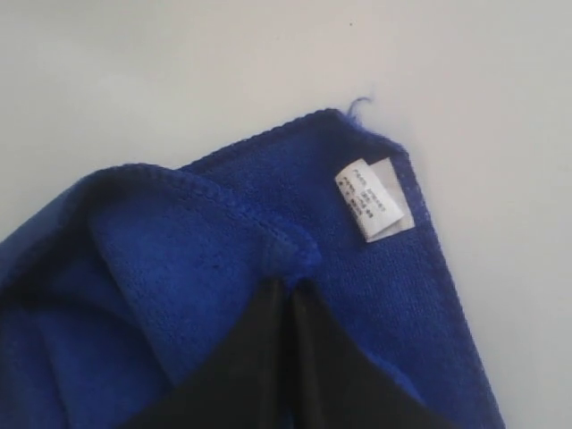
(1) Checking: how far is the hem @ 288,249 from my camera right now?
Solution: Roughly 6 inches.
(2) In terms of distance from the camera, does the spot at 392,393 exceed the spot at 558,343?
Solution: No.
(3) Depth estimate for the small white label @ 374,199, please.
Solution: Roughly 6 inches.
